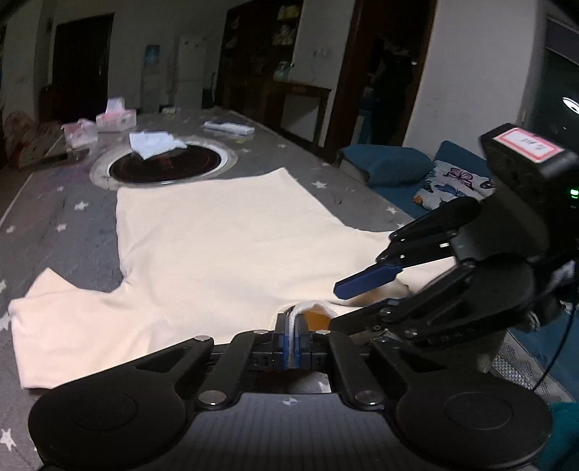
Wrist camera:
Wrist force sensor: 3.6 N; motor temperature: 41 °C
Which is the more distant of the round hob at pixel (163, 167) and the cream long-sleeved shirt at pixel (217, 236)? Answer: The round hob is deeper.
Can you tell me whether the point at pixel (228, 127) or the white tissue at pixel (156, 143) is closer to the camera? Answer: The white tissue is the nearer one.
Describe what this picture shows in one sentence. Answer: A black robotic gripper is at a cream long-sleeved garment spread on a grey star-patterned surface, with a round dark-centred object and some white items behind it.
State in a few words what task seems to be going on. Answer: Folding a cream long-sleeved shirt
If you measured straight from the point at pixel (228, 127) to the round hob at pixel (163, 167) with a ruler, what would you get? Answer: ~313 mm
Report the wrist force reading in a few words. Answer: 3.6 N
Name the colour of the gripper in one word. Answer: Black
